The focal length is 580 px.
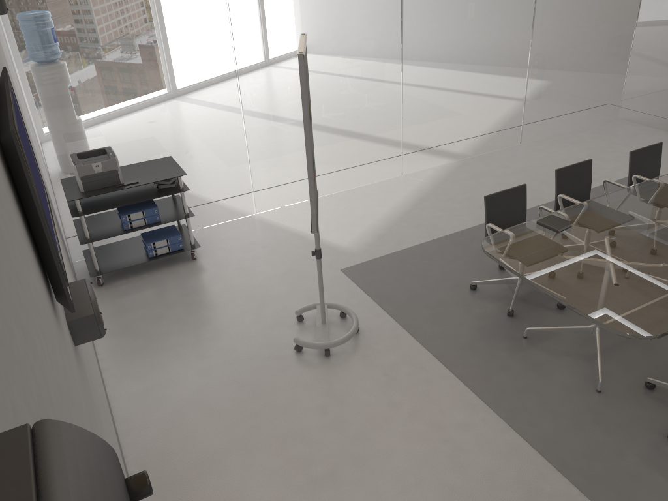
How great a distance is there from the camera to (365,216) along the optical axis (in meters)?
6.05

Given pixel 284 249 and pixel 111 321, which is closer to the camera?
pixel 111 321

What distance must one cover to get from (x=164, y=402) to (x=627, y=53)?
7531mm

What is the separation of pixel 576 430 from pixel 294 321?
2120mm

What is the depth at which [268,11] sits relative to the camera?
5.40m

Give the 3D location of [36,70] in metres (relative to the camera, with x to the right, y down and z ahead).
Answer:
(-2.43, -1.47, 4.72)

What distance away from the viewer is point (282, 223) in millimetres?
6005

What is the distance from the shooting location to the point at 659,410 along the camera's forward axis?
3502 millimetres

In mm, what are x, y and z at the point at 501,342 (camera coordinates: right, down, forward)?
(1200, 660, 4134)

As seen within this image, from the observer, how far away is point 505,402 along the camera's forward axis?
3631 mm

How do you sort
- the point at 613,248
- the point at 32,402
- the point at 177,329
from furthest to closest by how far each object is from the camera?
1. the point at 177,329
2. the point at 613,248
3. the point at 32,402

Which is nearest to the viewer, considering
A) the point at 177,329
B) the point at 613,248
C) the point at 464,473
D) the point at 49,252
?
the point at 49,252

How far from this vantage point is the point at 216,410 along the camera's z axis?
146 inches

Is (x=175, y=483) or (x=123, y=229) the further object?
(x=123, y=229)

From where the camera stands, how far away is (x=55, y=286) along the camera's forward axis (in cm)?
181

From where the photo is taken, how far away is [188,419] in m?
3.66

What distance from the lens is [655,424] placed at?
3410 millimetres

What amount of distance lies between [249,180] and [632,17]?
5.63 metres

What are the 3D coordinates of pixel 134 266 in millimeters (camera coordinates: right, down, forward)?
(-1864, 149, 5392)

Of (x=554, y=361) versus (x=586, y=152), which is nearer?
(x=554, y=361)

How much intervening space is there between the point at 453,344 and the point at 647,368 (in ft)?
4.15

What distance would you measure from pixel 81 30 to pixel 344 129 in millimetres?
2725

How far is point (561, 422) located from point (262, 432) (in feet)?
5.90
